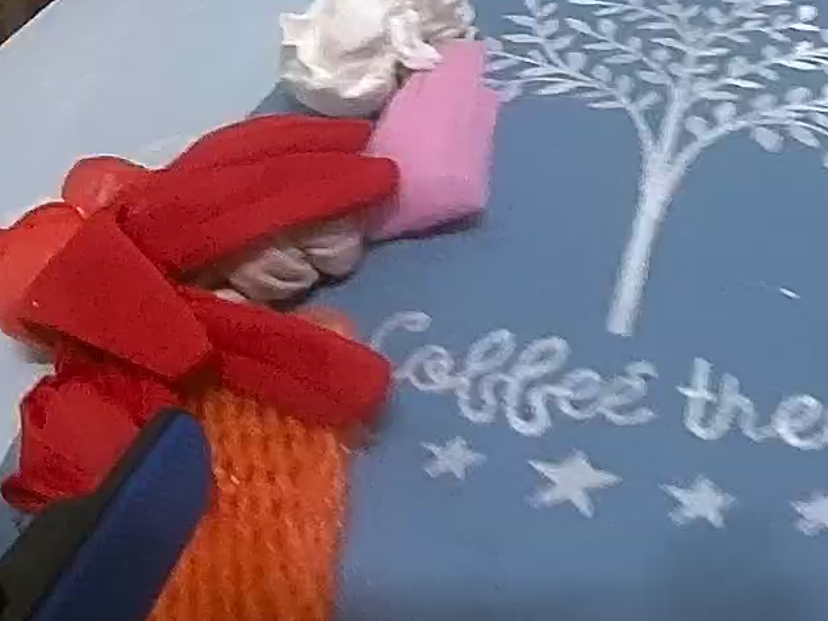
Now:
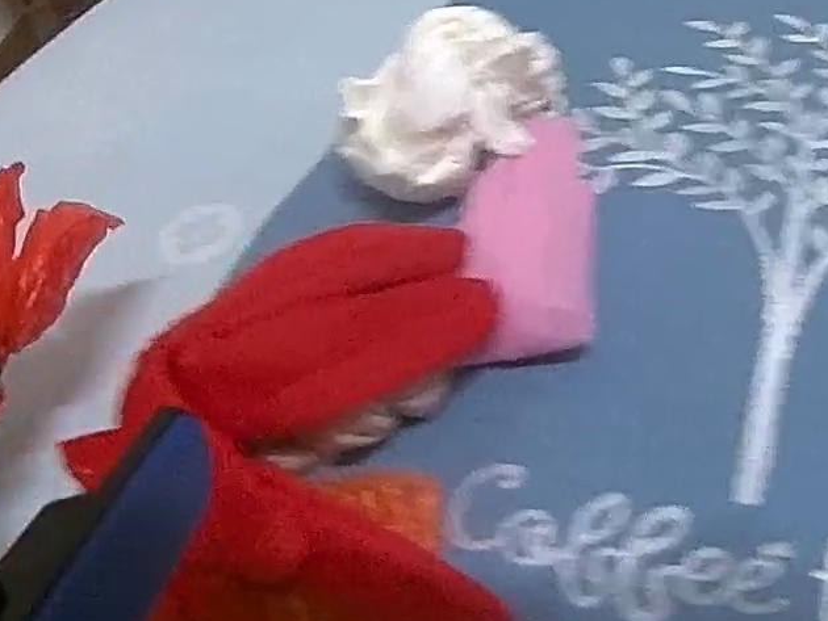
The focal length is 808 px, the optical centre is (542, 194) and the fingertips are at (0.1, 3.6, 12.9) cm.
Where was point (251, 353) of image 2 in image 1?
[178, 198]
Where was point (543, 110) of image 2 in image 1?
[458, 38]
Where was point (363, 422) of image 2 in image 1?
[281, 263]
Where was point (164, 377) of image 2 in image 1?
[108, 228]
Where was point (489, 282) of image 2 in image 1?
[395, 160]
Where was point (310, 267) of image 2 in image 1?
[236, 141]
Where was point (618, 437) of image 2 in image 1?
[508, 287]
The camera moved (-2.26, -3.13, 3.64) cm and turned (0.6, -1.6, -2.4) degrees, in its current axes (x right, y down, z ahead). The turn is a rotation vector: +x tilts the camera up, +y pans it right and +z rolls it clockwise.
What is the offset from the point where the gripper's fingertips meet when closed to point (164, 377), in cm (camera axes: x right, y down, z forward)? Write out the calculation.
Match in image 1: (108, 228)
Lens distortion: too large to triangulate
Depth ≈ 16.2 cm
Right of the camera ≈ -8.4 cm
Down from the camera ≈ 4.1 cm
Offset = (right, down, depth) − fingertips = (-8.4, 4.1, 16.2) − (0.1, 3.6, 12.9) = (-8.5, 0.5, 3.3) cm
Would closing now pinch that exact spot? no
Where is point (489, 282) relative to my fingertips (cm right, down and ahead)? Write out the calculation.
Match in image 1: (395, 160)
Lens distortion: small
With the camera's turn undone = (395, 160) rotated by (-0.6, 1.6, 2.4) degrees = (420, 163)
Shift in y = 163 − 282 = -119 px
Pixels from centre = 163 − 194 = -31 px
Depth = (focal length × move down − pixels from centre × move ahead) / shift = (808 × (-3.13) − (-31) × 3.64) / (-119) = (-2529.04 − (-112.84)) / (-119) = -2416.2 / (-119) = 20.3 cm
Right of the camera = (x − centre x) × depth / focal length = (489 − 542) × 20.3 / 808 = -1.3 cm
Down from the camera = (y − centre y) × depth / focal length = (282 − 194) × 20.3 / 808 = 2.2 cm
Offset = (right, down, depth) − fingertips = (-1.3, 2.2, 20.3) − (0.1, 3.6, 12.9) = (-1.4, -1.4, 7.4) cm
Would closing now pinch that exact spot? no
